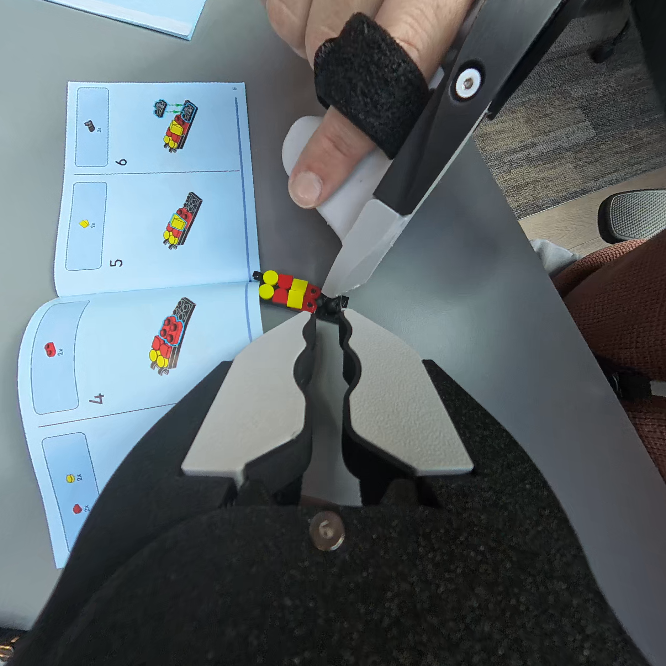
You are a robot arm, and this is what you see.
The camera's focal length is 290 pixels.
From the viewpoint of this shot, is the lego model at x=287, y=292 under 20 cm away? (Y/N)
Y
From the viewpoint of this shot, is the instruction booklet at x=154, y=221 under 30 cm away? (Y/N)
Y
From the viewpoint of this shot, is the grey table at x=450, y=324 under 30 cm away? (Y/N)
Y
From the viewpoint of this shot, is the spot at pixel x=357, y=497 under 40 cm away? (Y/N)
Y
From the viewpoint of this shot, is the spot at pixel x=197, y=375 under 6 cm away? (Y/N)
N
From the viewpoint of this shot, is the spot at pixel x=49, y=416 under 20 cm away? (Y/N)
Y
